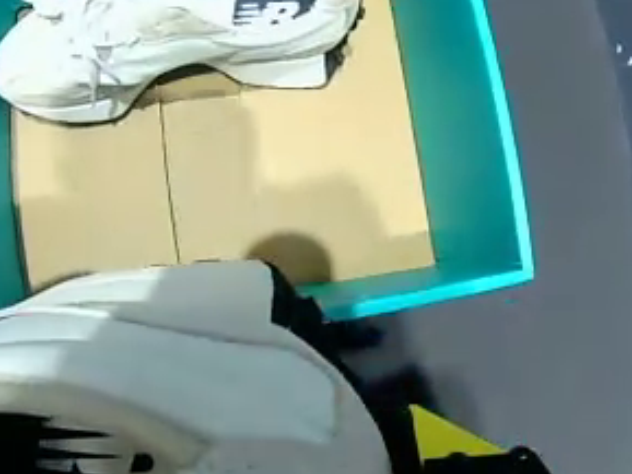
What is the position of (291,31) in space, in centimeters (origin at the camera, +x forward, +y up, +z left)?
(28.4, 13.4, 1.9)

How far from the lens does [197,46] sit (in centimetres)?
27.6

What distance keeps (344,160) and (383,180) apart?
1.47 inches

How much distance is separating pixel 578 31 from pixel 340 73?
0.979 ft

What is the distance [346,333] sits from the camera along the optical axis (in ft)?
1.260

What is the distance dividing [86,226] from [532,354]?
0.425m

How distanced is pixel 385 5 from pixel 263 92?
0.474 ft

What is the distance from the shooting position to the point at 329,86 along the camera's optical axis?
0.379m

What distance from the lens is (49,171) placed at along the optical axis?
1.117 ft

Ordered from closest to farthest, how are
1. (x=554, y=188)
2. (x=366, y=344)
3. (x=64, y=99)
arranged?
(x=64, y=99) < (x=366, y=344) < (x=554, y=188)

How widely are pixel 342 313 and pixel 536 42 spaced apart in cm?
37.9

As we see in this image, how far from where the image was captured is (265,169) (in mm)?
370

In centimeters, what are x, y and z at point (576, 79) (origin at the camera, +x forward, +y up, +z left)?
(43.0, 17.6, -28.0)

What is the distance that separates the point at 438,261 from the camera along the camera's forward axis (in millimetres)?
387

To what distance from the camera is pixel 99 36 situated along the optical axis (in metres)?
0.259

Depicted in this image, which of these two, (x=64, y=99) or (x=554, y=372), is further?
(x=554, y=372)

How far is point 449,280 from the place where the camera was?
0.267 meters

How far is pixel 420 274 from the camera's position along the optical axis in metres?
0.341

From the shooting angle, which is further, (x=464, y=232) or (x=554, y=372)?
(x=554, y=372)

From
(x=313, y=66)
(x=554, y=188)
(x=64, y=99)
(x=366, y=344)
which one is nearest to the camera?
(x=64, y=99)

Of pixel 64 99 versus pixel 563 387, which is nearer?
pixel 64 99

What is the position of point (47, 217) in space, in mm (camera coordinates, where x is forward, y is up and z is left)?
(340, 17, 225)

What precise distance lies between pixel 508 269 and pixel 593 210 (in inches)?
9.58
